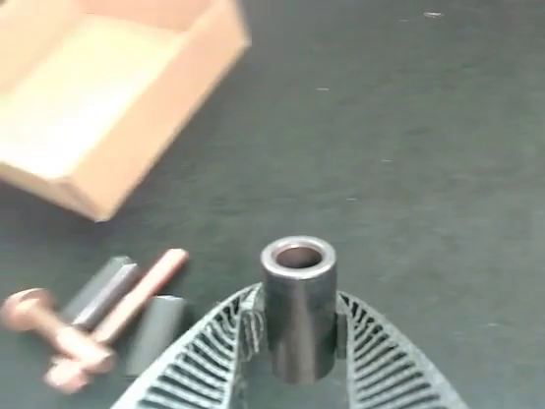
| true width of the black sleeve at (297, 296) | 0.7 inches |
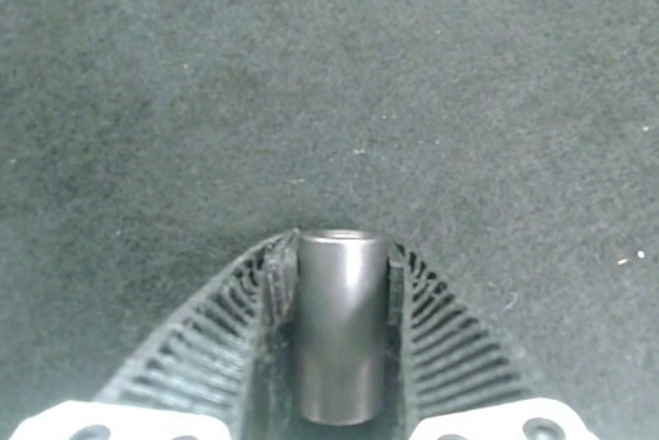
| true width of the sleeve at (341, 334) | 0.7 inches |
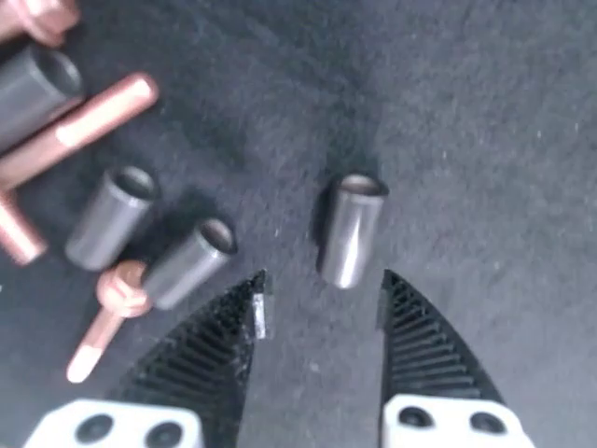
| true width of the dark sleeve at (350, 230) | 0.7 inches |
